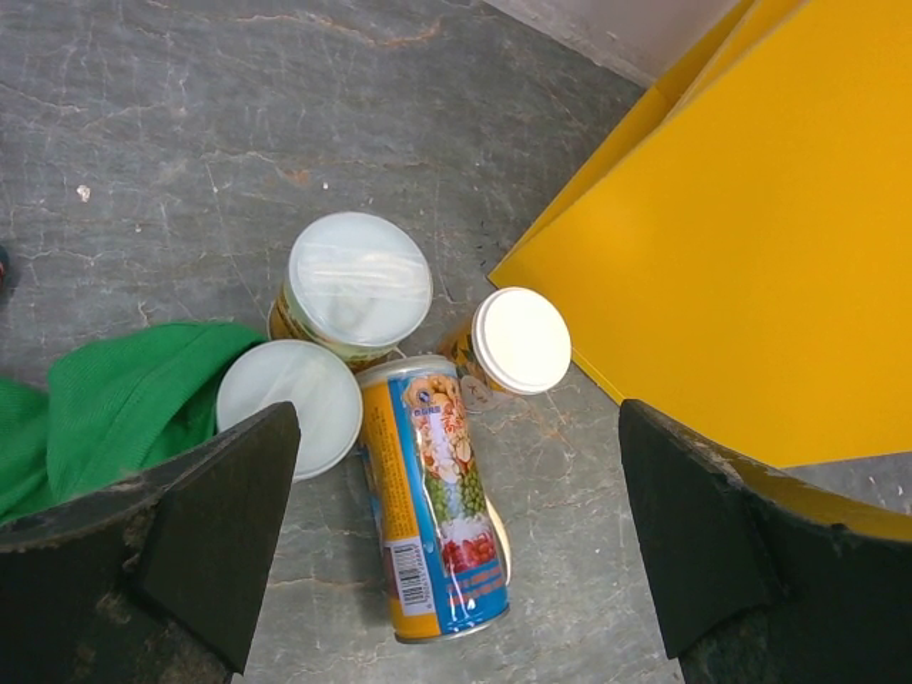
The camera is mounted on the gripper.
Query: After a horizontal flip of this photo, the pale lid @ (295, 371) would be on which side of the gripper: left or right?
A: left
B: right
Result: B
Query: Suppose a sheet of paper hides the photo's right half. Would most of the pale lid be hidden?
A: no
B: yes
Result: A
